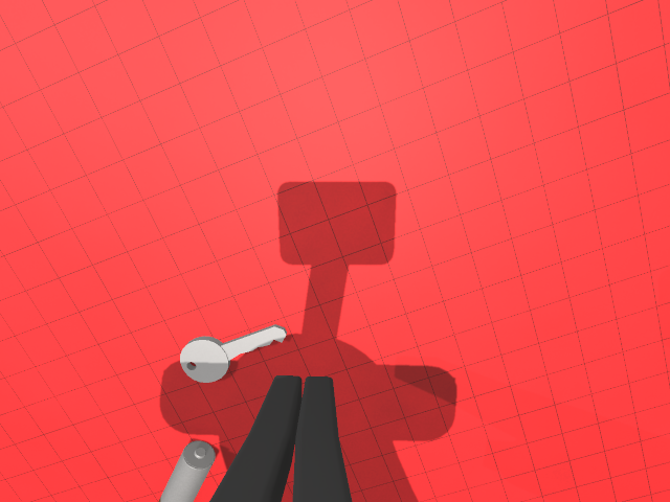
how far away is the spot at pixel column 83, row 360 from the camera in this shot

The camera sees the spot at pixel column 83, row 360 at a depth of 152 millimetres.

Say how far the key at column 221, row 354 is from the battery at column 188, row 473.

Between the key at column 221, row 354 and the battery at column 188, row 473, the distance is 53 millimetres.

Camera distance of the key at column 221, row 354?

The key at column 221, row 354 appears at a camera distance of 147 millimetres.

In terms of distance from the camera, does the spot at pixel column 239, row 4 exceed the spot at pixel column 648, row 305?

no

